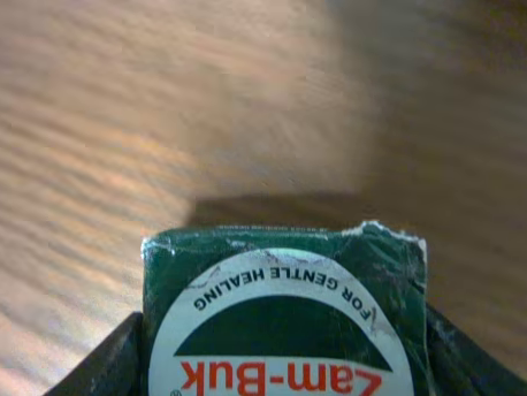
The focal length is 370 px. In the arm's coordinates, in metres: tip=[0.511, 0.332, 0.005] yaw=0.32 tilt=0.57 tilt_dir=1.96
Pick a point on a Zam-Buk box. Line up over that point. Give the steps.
Zam-Buk box: at (287, 334)
Going straight down, the gripper lands at: (265, 342)
Gap right in the picture ≈ 0.005 m
Gap up in the picture ≈ 0.008 m
Picture right, in the arm's axes = (cos(yaw), sin(yaw)) = (cos(0.32), sin(0.32)) = (0.949, 0.315)
Picture up, in the arm's axes = (-sin(yaw), cos(yaw)) = (-0.315, 0.949)
Move = gap right × picture right + gap up × picture up = 0.005 × (0.949, 0.315) + 0.008 × (-0.315, 0.949) = (0.002, 0.009) m
Target = tip + move = (0.511, 0.332) + (0.002, 0.009) = (0.513, 0.341) m
Distance to move = √(0.002² + 0.009²) = 0.009 m
Lined up before moving (within 0.02 m)? 0.009 < 0.02, so yes
